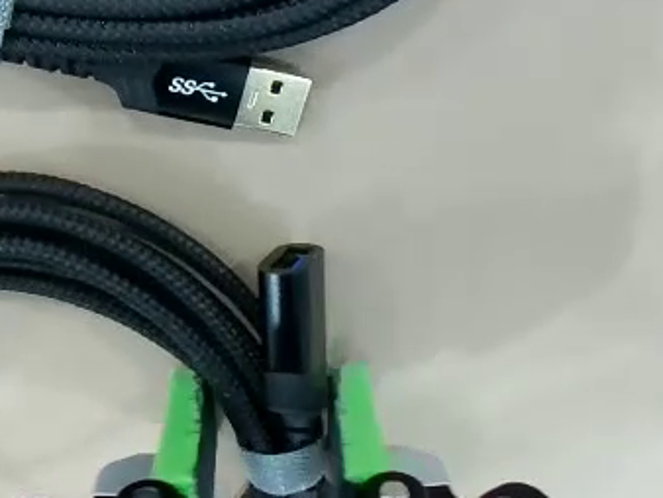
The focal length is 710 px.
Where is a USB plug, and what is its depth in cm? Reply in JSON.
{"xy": [214, 95], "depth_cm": 12.6}
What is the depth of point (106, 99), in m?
0.130
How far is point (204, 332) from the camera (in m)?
0.136
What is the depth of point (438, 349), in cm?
15.7
